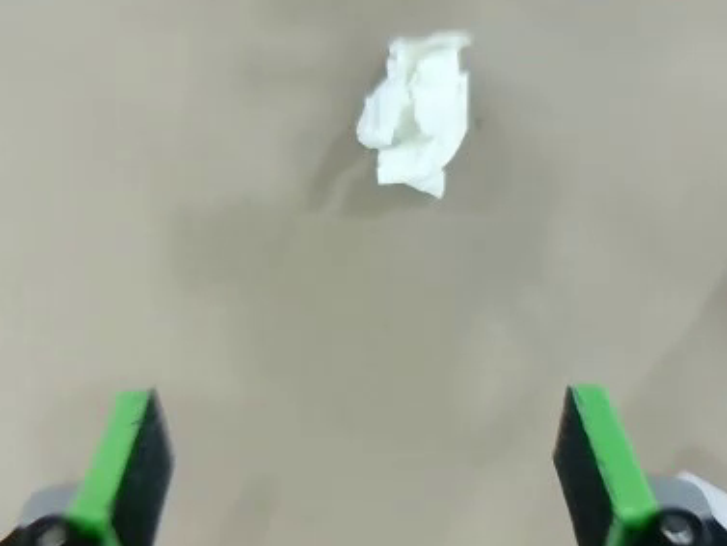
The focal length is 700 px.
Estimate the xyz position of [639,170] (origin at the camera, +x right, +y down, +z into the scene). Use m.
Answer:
(0.121, -0.045, 0.292)

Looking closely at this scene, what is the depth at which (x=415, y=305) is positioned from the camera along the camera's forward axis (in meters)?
0.31

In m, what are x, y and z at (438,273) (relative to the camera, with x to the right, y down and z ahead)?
(0.032, 0.000, 0.304)

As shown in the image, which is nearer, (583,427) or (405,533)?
(583,427)

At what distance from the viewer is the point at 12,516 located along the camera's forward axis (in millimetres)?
339

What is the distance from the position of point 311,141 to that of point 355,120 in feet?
0.07

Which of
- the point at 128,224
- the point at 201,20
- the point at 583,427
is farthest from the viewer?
the point at 128,224

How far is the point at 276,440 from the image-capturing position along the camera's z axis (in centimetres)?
32.5

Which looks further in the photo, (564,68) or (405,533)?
(405,533)

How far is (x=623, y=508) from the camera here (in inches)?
3.87

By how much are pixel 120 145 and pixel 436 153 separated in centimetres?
13.5

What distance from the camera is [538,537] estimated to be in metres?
0.34

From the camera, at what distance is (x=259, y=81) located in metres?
0.28

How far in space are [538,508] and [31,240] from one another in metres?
0.28

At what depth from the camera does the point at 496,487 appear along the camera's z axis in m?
0.33

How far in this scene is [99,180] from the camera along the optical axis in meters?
0.29

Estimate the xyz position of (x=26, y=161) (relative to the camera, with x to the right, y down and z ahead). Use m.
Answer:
(-0.153, -0.048, 0.290)

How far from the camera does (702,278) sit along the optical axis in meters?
0.30

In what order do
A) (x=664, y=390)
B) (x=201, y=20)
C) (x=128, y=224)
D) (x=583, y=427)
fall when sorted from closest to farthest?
(x=583, y=427), (x=201, y=20), (x=128, y=224), (x=664, y=390)

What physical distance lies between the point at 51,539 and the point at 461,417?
0.25 meters

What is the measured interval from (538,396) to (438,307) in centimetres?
6.6

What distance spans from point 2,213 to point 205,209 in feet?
0.33

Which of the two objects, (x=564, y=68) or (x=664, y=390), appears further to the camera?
(x=664, y=390)
